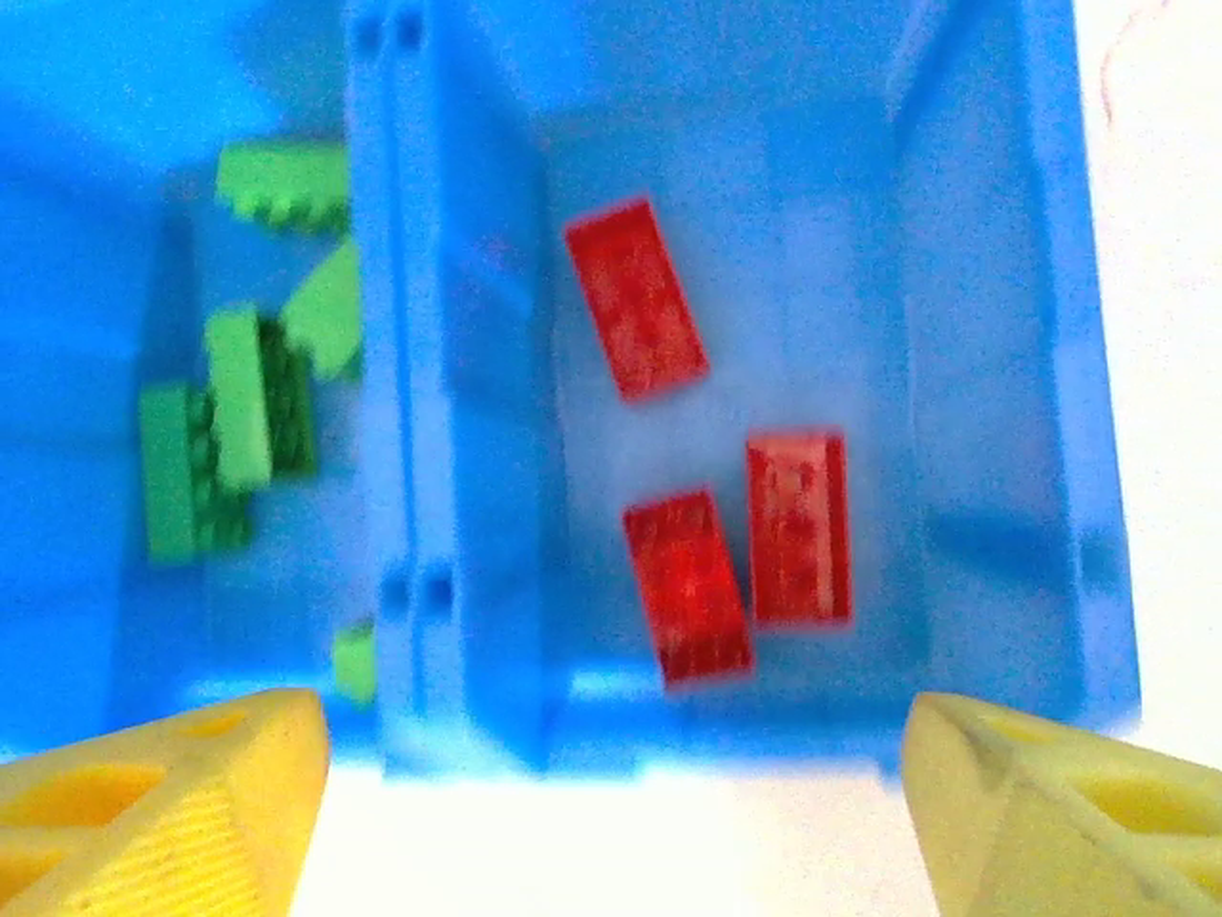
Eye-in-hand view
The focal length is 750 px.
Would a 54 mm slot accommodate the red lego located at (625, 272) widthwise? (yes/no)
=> yes
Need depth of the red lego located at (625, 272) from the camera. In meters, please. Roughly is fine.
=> That's 0.26 m.
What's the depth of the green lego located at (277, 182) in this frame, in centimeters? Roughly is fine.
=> Somewhere near 27 cm.
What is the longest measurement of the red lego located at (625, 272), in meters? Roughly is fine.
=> 0.06 m end to end.
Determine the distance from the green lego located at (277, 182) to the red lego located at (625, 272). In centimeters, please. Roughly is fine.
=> Roughly 13 cm in a straight line.
